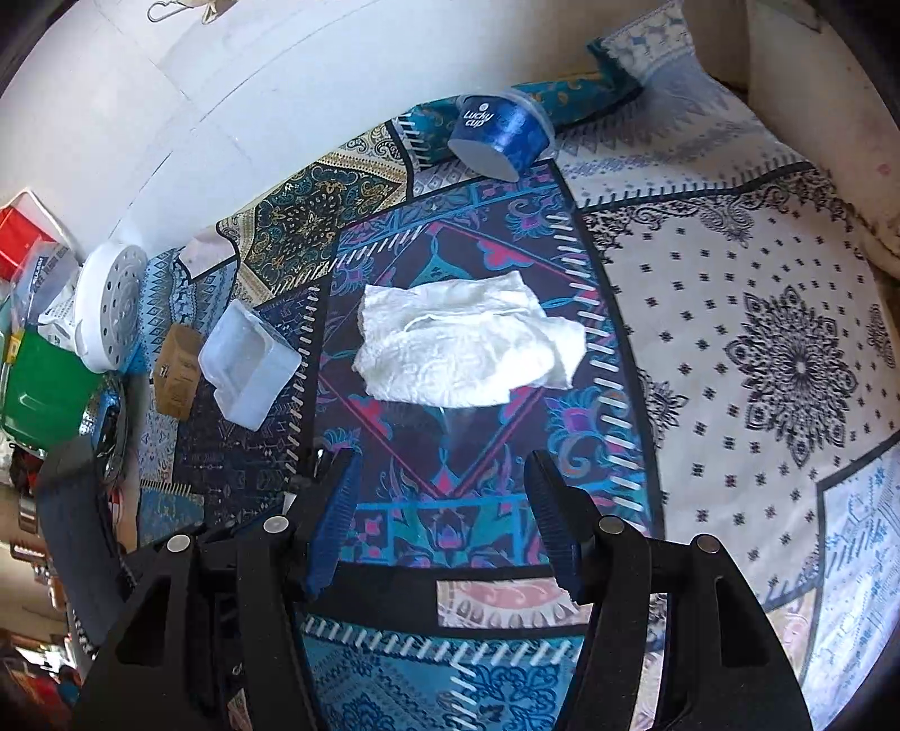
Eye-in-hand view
Operator: What length does the crumpled white tissue at pixel <462, 343> have?
Robot: It's about 4.0in long.
Operator: What's the camera's distance to the blue cup at pixel <500, 131>?
Robot: It's roughly 7.4in from the lens.
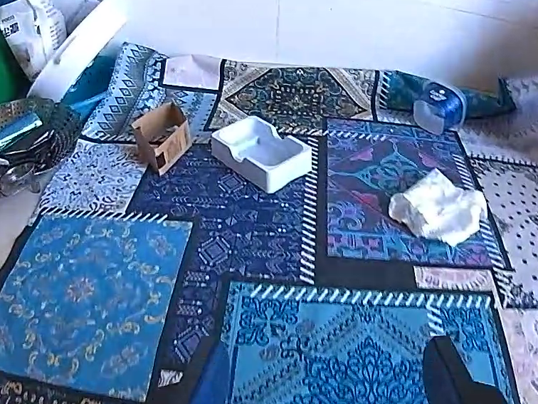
Operator: What's the camera's distance to the crumpled white tissue at pixel <435, 207>?
Robot: It's roughly 18.1in from the lens.
